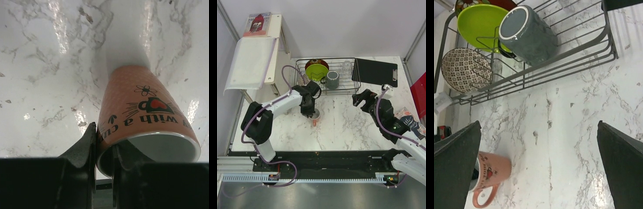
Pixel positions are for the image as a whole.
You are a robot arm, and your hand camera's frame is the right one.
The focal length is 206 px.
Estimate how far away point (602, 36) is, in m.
0.260
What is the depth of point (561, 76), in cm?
41.5
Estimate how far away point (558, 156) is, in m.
0.366
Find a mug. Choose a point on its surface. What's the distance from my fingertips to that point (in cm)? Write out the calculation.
Where the fingertips would meet: pixel (538, 127), depth ≈ 14.9 cm
Mug: pixel (531, 35), depth ≈ 36.3 cm
Forward = object depth - fingertip depth = 36.3 - 14.9 = 21.4 cm
Right of the fingertips ≈ -1.5 cm
Down from the fingertips ≈ -13.3 cm
Total distance = sqrt(forward^2 + right^2 + down^2) = sqrt(21.4^2 + (-1.5)^2 + (-13.3)^2) = 25.2 cm
